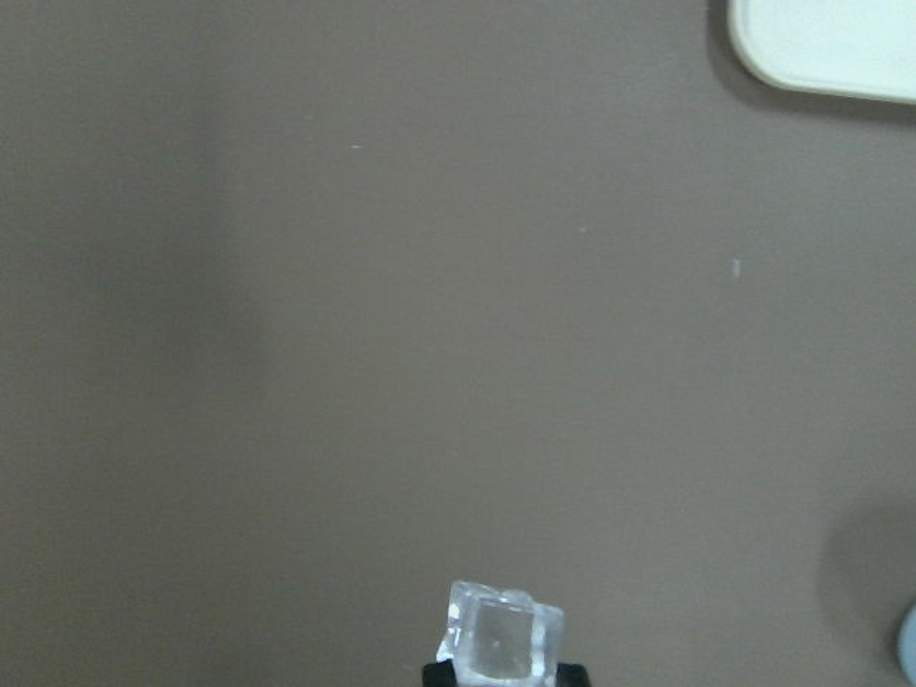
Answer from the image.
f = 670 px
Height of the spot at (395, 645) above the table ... 0.0 inches
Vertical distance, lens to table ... 11.8 inches
